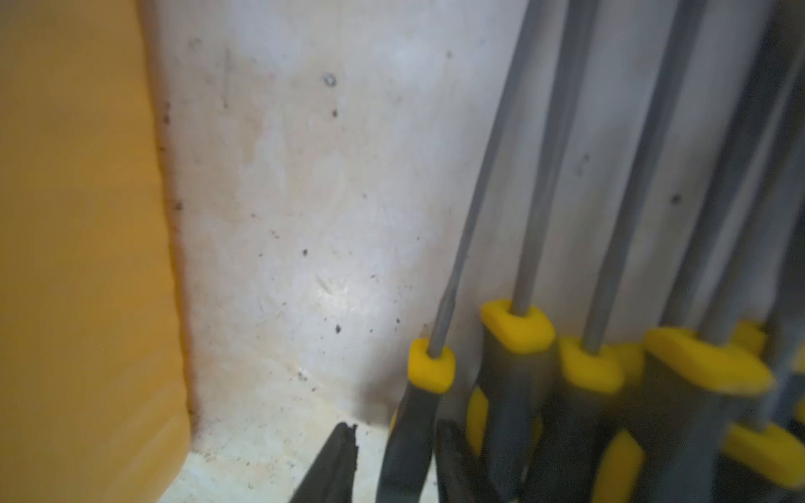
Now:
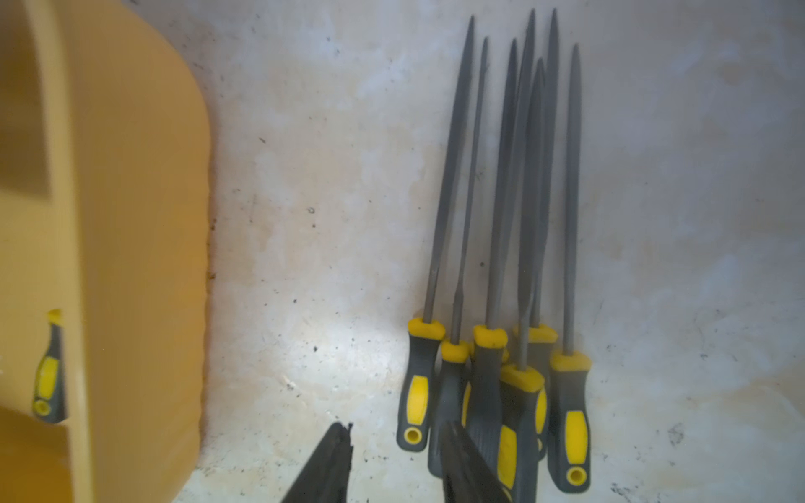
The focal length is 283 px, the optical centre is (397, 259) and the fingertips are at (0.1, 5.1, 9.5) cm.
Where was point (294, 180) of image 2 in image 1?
[296, 19]
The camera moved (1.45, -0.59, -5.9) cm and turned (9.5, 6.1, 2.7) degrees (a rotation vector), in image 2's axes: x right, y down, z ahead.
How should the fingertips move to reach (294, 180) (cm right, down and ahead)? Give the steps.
In image 1: (296, 19)
Lens distortion: small
Corrected for the turn = (296, 19) rotated by (-9.5, -6.1, -2.7) degrees = (265, 87)
Disparity in y = 87 - 180 = -93 px
Pixels from centre = 87 - 259 = -172 px
Depth = (focal length * move down - pixels from centre * move ahead) / disparity = (283 * (-0.59) - (-172) * (-5.9)) / (-93) = (-166.97 - 1014.8) / (-93) = -1181.77 / (-93) = 12.7 cm
Right of the camera: about -4.7 cm
Down from the camera: about -3.3 cm
Offset = (right, down, depth) - fingertips = (-4.7, -3.3, 12.7) - (0.1, 5.1, 9.5) = (-4.8, -8.4, 3.2) cm
Between the fingers? no
